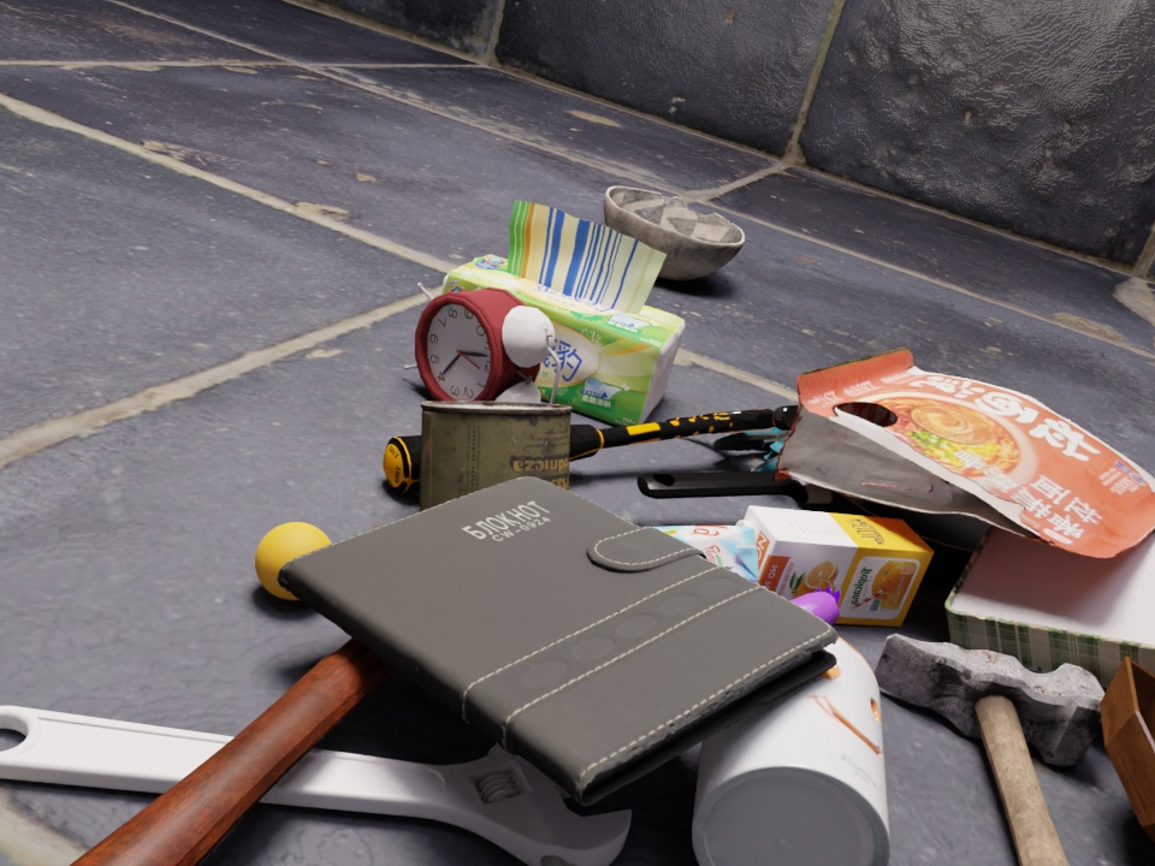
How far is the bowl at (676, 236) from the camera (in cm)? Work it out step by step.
Opposite edges: (604, 193), (742, 248)
Physical size ~ 18.1 cm
Size in the image = sqrt((742 - 604)**2 + (248 - 193)**2) = 149 px
Focal length ~ 1100 px
Distance from the camera = focal length * physical size / size in the image = 1100 * 18.1 / 149 = 133.6 cm
